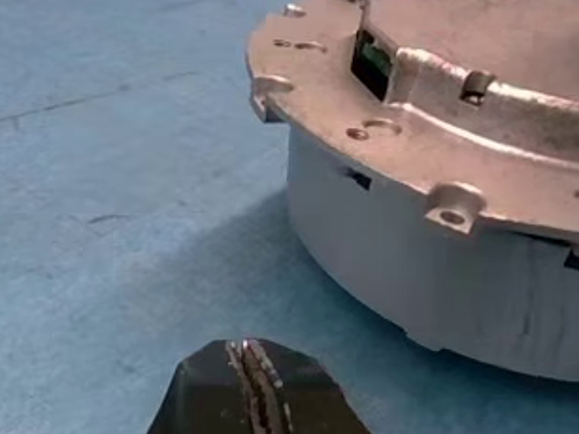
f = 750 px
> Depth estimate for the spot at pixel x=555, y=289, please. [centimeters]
From the viewpoint of this photo, the spot at pixel x=555, y=289 is 11.6cm away.
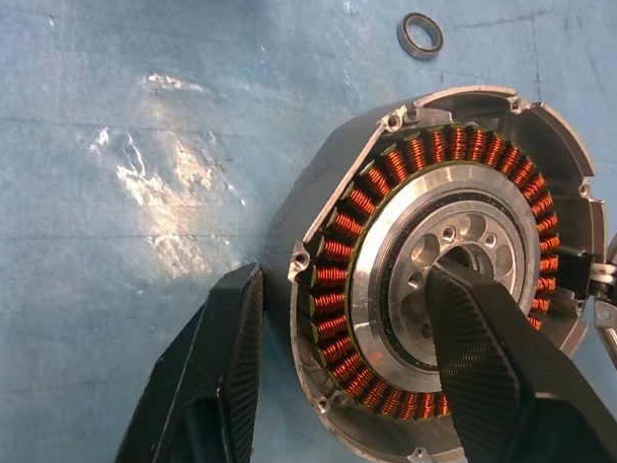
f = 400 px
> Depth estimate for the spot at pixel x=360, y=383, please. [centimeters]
From the viewpoint of this photo, the spot at pixel x=360, y=383 is 10.1cm away.
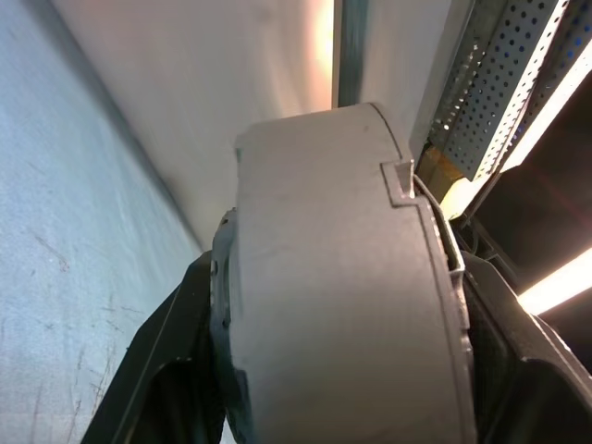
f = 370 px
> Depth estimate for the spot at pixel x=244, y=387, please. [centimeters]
From the viewpoint of this photo, the spot at pixel x=244, y=387 is 6.1cm away.
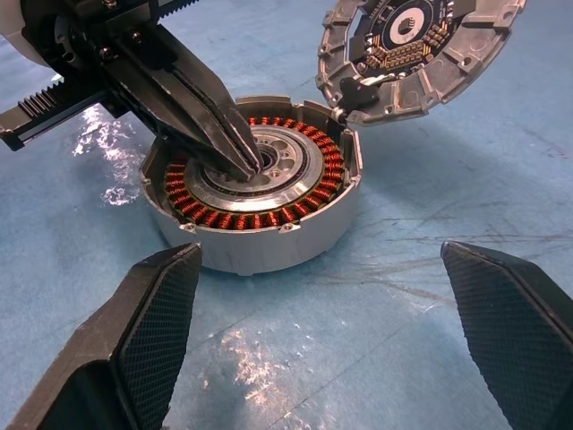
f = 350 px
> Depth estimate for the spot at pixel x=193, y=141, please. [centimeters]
From the viewpoint of this photo, the spot at pixel x=193, y=141 is 13.8cm away.
